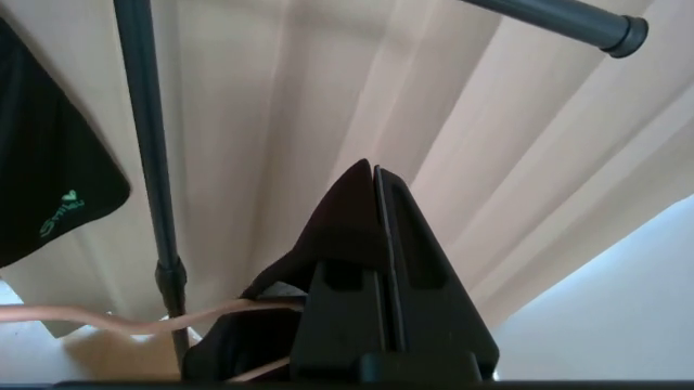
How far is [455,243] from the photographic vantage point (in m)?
0.87

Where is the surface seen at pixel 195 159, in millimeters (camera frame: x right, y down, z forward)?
(-255, -61, 587)

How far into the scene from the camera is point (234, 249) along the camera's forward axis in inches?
34.58

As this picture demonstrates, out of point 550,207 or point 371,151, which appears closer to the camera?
point 371,151

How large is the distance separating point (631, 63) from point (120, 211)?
957mm

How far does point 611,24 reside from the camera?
237 mm

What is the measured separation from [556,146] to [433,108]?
0.882 ft

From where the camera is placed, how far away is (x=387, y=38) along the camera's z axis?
48.1cm

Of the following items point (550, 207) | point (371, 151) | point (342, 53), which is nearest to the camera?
point (342, 53)

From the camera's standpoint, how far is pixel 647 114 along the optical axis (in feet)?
2.02

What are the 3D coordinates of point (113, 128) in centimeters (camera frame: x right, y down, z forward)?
(-39.7, -11.5, 58.7)

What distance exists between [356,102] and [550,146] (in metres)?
0.38

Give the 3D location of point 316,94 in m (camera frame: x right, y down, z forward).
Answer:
(-0.050, -0.160, 0.553)

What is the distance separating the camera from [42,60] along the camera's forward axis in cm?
45.4

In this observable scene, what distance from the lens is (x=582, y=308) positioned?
94.2cm

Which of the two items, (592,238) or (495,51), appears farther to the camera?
(592,238)

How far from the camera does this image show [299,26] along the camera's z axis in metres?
0.49

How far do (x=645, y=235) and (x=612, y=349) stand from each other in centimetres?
29.2

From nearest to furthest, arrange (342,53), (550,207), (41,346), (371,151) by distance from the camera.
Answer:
(342,53)
(371,151)
(550,207)
(41,346)

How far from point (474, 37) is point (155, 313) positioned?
44.66 inches

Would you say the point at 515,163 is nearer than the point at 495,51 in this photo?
No

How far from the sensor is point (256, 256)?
928 millimetres

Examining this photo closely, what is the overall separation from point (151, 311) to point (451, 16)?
1.12 m
